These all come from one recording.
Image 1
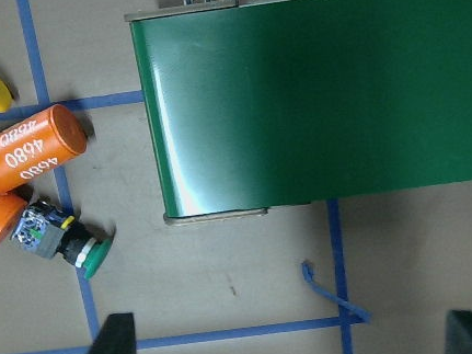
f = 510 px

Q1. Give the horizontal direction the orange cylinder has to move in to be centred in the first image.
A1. Right.

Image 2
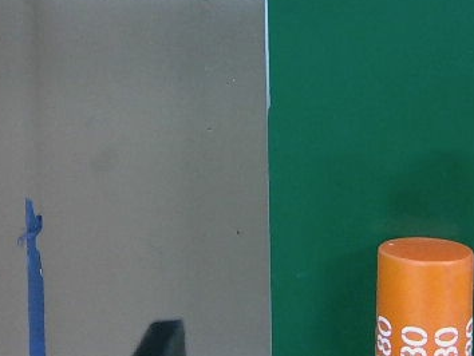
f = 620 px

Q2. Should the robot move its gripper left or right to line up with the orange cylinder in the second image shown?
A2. Right.

